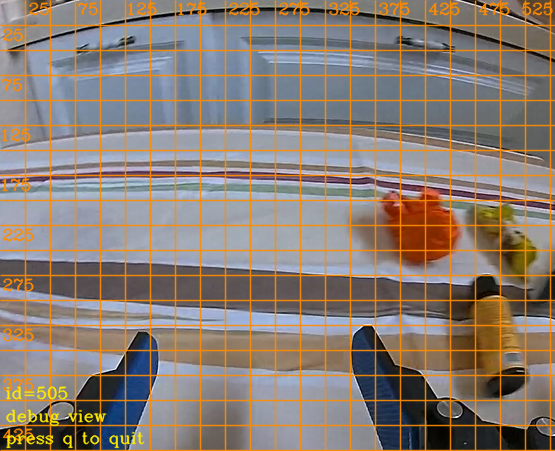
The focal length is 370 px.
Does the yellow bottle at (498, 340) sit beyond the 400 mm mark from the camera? No.
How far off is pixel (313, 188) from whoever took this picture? That's 295 mm.
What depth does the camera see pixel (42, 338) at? It's 165 mm away.
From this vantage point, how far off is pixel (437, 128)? It's 708 mm away.
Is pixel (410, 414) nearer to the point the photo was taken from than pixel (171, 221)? Yes.
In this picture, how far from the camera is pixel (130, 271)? 212 mm from the camera.
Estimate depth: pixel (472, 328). 182 mm from the camera.
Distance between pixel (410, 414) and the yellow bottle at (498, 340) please I get 113 mm.
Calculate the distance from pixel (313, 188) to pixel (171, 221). Just about 116 mm.
